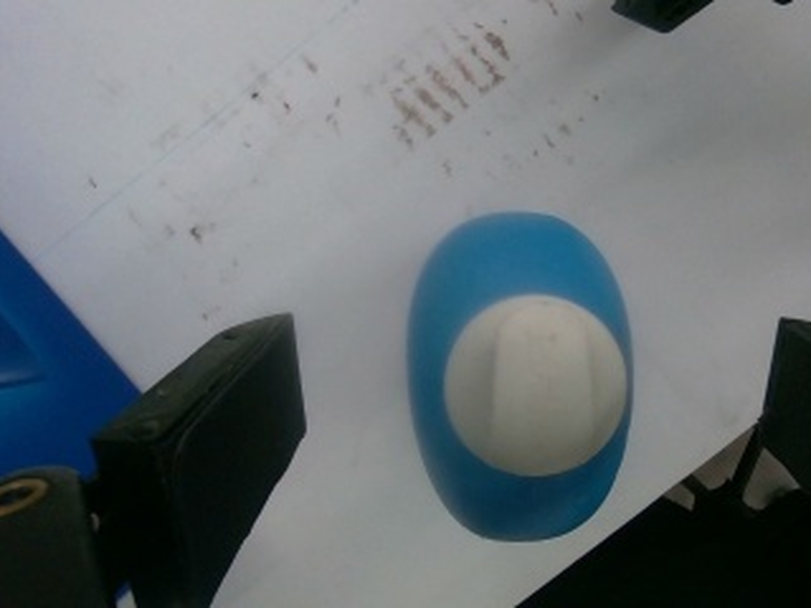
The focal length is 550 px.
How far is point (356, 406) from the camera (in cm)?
28.8
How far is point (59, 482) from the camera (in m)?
0.061
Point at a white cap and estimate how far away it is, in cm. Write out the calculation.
Pixel: (536, 386)
Opposite edges: (444, 385), (624, 385)
Span in the image = 624 - 444 = 180 px
Real span ≈ 3.1 cm
Depth = focal length * real span / span in the image = 550 * 3.1 / 180 = 9.5 cm
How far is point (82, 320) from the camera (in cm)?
28.1
